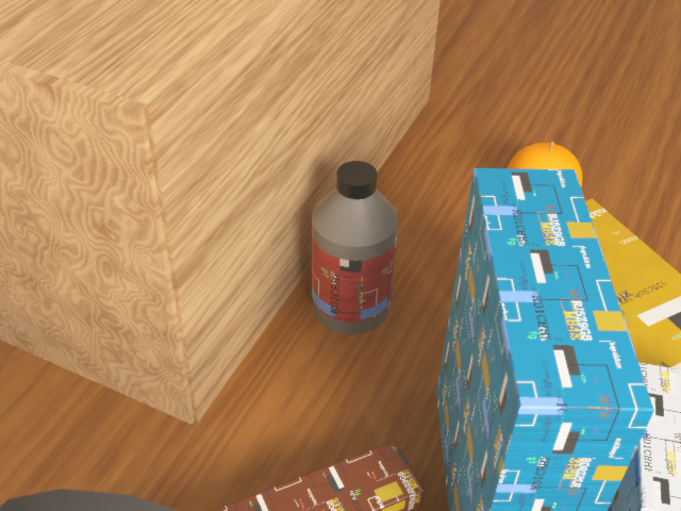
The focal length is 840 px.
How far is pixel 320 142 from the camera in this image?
27.10 inches

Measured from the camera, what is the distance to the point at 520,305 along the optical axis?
1.408ft

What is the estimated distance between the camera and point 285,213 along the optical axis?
0.67 m

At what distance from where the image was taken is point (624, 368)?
40.1cm

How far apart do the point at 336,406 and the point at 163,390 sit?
0.435 feet

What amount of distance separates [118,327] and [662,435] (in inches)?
14.58

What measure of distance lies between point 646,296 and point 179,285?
39.8 centimetres

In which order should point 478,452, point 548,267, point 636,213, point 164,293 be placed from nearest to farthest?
point 548,267
point 478,452
point 164,293
point 636,213

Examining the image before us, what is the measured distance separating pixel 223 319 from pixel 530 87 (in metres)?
0.53

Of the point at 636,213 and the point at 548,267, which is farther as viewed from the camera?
the point at 636,213

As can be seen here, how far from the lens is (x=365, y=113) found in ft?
2.52

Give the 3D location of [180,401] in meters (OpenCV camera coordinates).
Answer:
(-0.118, 0.108, 0.620)

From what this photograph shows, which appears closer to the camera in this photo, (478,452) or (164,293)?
(478,452)

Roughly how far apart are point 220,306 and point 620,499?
0.991 ft

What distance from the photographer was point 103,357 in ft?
2.06

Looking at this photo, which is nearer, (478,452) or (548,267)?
(548,267)

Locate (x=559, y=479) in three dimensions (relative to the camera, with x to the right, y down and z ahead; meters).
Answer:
(0.109, 0.112, 0.425)

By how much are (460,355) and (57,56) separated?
30.7 centimetres

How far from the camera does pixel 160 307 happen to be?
0.55m

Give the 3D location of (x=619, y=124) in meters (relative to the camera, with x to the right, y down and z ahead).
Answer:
(0.304, -0.143, 0.932)

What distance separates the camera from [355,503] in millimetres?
540

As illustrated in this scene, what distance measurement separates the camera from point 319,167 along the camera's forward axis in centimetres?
70.5

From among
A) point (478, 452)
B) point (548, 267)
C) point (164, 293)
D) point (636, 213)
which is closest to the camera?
point (548, 267)
